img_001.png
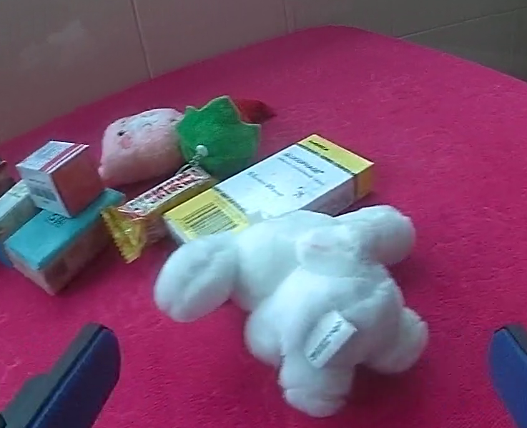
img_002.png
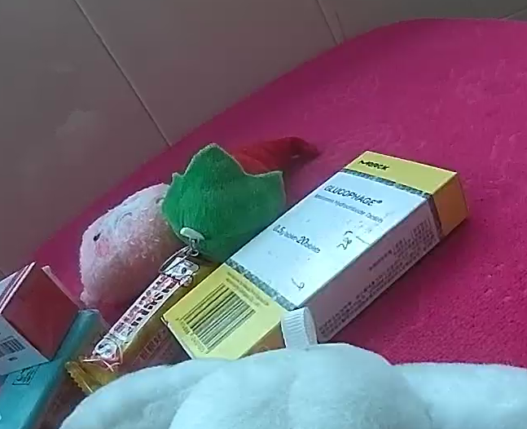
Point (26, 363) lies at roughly 20 centimetres from the camera.
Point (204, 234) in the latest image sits 20 centimetres from the camera.
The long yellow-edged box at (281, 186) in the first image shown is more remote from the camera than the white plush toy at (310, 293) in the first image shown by 10 centimetres.
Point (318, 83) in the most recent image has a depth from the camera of 41 centimetres.
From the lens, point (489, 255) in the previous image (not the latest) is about 21 centimetres away.
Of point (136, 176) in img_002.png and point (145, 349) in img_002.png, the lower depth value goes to point (145, 349) in img_002.png.
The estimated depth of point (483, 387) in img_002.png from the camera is 9 centimetres.
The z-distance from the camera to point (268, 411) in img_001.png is 17 centimetres.
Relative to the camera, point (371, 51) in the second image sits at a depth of 43 centimetres.
